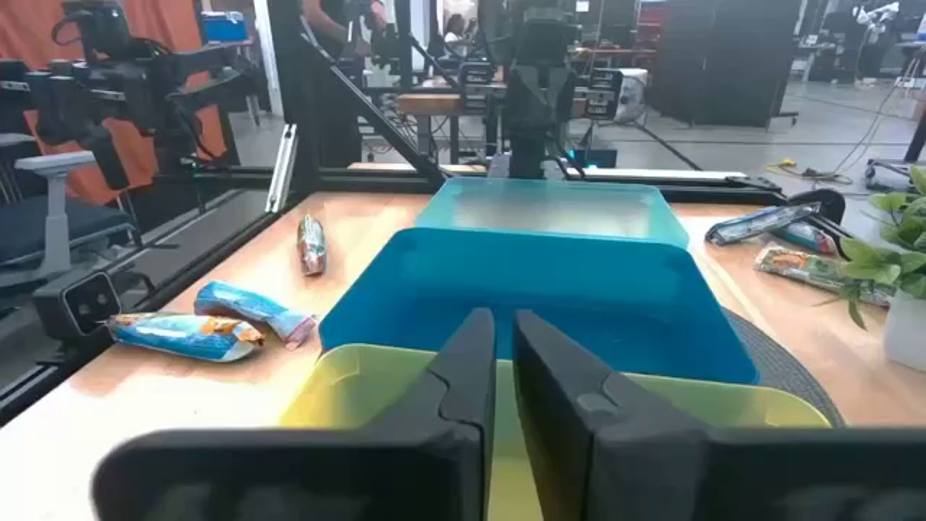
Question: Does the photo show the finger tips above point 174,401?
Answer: Yes.

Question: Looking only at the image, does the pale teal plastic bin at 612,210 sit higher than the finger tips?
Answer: Yes.

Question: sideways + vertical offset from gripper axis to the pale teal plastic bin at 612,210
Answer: Move the gripper 0.147 m to the right and 0.071 m down.

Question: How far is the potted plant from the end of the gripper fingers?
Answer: 0.355 m from the fingertips.

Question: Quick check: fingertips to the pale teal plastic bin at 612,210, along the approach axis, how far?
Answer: The pale teal plastic bin at 612,210: 0.381 m.

